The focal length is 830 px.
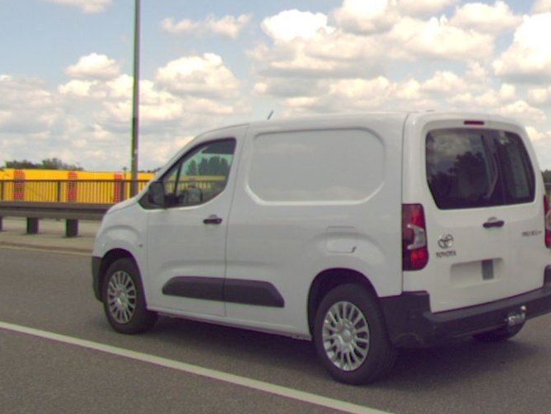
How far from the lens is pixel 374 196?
531 cm

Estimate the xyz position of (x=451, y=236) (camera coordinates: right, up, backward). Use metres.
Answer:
(1.03, -0.17, -4.76)

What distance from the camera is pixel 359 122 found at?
18.1ft

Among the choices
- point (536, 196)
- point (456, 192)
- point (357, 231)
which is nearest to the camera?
point (536, 196)

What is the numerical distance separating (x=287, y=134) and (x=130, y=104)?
1467 cm

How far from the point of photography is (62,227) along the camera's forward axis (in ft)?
65.8

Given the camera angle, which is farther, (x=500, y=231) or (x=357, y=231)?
(x=357, y=231)

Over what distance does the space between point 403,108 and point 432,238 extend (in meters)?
0.97

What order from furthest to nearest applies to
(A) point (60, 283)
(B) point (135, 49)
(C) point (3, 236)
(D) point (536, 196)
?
(B) point (135, 49), (C) point (3, 236), (A) point (60, 283), (D) point (536, 196)

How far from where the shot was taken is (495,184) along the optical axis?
459 centimetres

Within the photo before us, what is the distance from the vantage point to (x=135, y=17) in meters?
20.4

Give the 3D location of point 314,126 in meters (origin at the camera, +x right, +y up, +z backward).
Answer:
(0.28, 0.55, -5.89)

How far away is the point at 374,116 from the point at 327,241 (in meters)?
0.87

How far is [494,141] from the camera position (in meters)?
4.63

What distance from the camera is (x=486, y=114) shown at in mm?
4680

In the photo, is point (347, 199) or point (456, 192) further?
point (347, 199)

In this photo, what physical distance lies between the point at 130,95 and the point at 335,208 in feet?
50.6

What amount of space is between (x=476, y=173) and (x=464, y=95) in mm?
449

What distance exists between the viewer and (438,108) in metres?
5.04

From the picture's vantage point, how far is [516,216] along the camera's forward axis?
443 cm

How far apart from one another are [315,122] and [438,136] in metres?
1.18

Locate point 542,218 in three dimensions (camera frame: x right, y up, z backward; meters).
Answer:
(1.43, -0.07, -4.31)

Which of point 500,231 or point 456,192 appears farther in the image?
point 456,192
